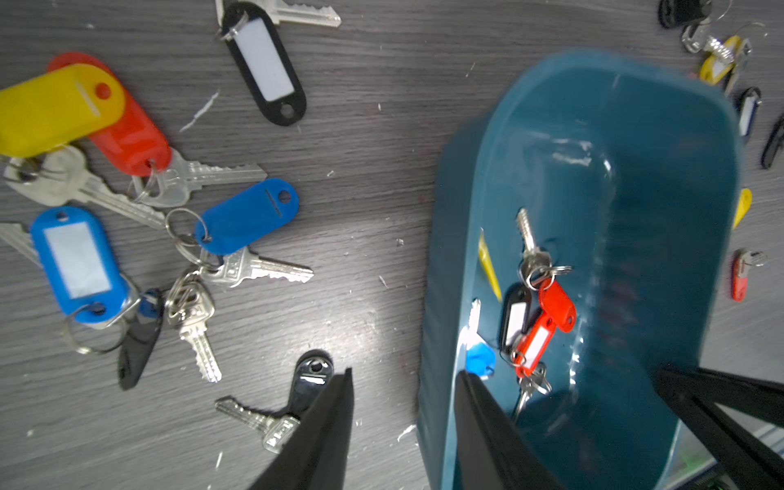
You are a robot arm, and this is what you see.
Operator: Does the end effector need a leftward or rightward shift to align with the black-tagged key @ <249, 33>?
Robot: Left
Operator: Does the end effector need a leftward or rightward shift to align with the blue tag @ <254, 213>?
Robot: Left
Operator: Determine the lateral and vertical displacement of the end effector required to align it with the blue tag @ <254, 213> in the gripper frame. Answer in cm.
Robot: Left 7.0cm / up 3.7cm
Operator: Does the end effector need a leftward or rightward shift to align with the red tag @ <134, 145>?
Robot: Left
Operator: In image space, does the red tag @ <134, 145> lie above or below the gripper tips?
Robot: Above
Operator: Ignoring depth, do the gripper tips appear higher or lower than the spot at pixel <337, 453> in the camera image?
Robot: Higher
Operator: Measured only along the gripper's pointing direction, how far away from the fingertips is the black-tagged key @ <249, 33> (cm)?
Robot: 8.5cm
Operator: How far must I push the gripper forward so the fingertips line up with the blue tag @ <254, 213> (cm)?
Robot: 6.2cm
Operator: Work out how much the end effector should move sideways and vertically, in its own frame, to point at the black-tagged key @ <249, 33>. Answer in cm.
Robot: Left 6.6cm / up 10.9cm
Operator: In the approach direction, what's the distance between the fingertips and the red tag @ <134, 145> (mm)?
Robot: 56mm
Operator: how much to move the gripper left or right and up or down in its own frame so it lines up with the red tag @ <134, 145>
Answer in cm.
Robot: Left 11.0cm / up 6.8cm
